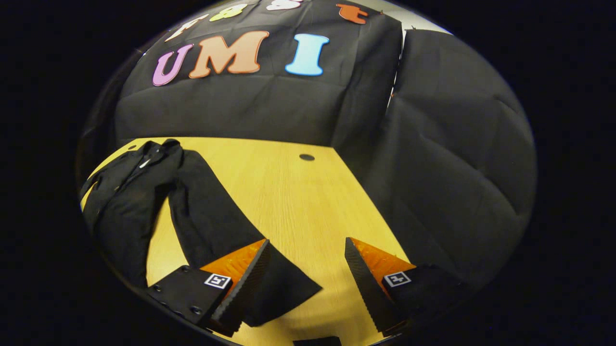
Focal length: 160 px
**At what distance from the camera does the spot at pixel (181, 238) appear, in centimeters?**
18.0

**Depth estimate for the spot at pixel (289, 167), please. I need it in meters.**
0.450

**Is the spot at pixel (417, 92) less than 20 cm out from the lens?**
no

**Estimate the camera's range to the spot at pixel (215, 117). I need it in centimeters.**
57.9

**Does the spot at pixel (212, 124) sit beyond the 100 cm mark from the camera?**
no

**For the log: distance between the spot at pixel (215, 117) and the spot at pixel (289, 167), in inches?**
19.4

